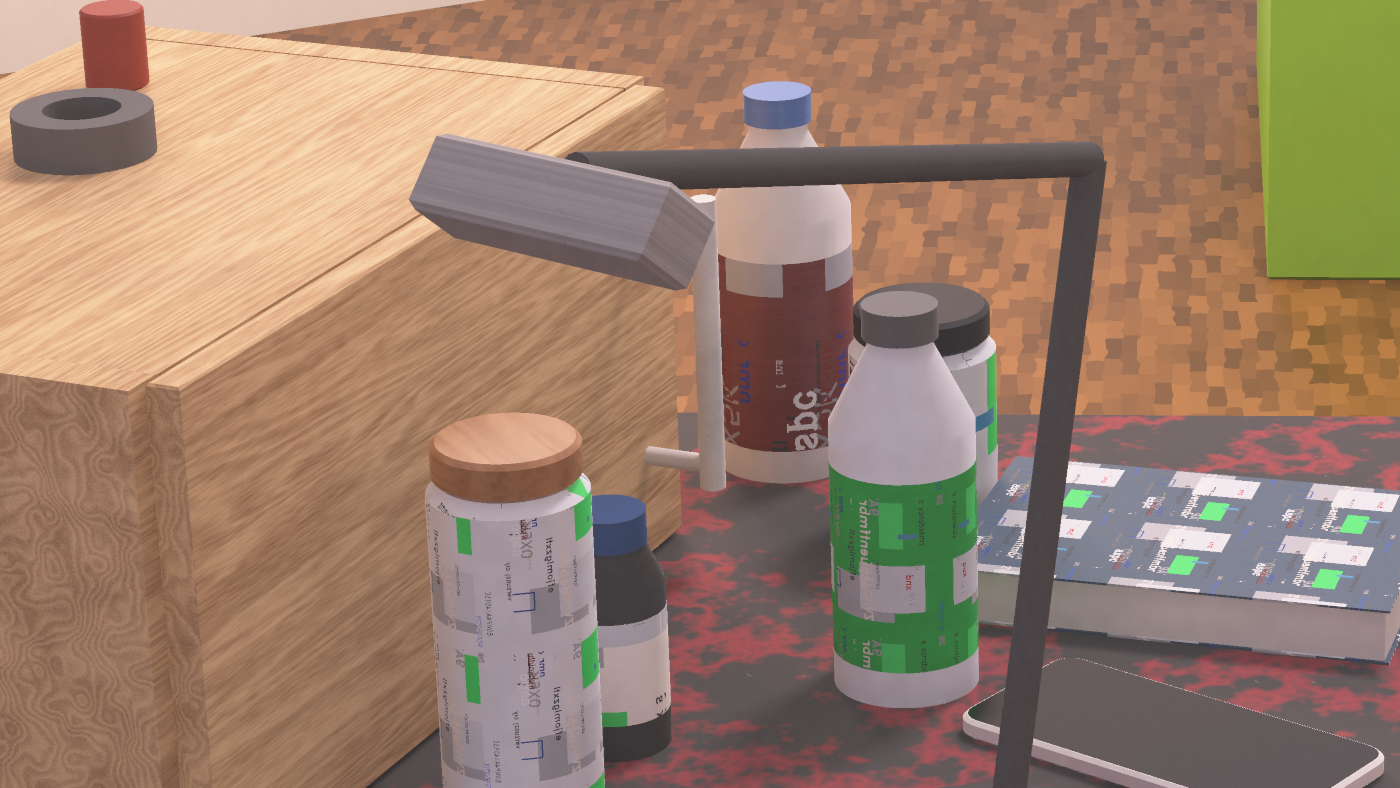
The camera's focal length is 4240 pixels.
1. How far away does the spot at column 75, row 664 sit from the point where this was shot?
around 1.50 meters
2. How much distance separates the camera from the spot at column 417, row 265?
around 1.59 meters
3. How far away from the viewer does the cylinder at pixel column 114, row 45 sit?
around 1.78 meters
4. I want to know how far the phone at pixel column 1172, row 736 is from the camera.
around 1.61 meters
